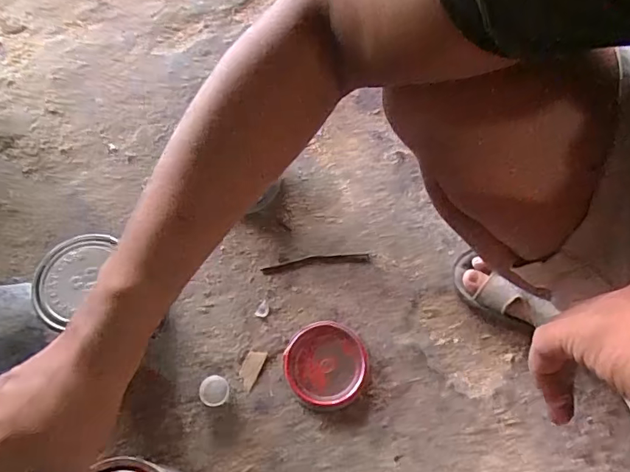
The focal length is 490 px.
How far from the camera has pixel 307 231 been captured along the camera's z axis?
68.5 cm

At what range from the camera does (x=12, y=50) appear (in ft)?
2.780

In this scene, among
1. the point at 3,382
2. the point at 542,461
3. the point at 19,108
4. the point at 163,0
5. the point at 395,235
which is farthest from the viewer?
the point at 163,0

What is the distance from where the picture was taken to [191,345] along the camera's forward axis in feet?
2.001

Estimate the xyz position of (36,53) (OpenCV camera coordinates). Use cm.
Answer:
(-47.8, -31.3, 83.6)

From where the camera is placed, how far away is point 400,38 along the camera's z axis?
31.4cm

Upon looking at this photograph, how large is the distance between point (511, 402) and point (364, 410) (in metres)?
0.178

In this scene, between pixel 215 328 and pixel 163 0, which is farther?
pixel 163 0

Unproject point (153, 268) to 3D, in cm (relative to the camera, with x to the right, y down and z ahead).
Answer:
(-10.0, 2.0, 29.9)

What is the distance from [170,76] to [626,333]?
30.34 inches

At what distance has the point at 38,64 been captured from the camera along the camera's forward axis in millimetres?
820

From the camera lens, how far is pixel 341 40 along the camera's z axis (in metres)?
0.306

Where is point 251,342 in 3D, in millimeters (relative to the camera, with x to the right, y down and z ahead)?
(-80, 135, 616)

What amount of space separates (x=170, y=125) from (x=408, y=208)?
1.265 ft

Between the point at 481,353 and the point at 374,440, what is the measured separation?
174 millimetres

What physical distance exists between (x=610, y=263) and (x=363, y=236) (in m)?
0.388

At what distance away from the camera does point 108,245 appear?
52.1cm

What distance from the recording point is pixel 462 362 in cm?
61.1

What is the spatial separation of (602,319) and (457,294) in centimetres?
45.0

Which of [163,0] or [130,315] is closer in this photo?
[130,315]

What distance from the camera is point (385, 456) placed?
22.15 inches

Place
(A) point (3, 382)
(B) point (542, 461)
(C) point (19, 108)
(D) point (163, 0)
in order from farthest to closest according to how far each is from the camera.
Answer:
(D) point (163, 0), (C) point (19, 108), (B) point (542, 461), (A) point (3, 382)
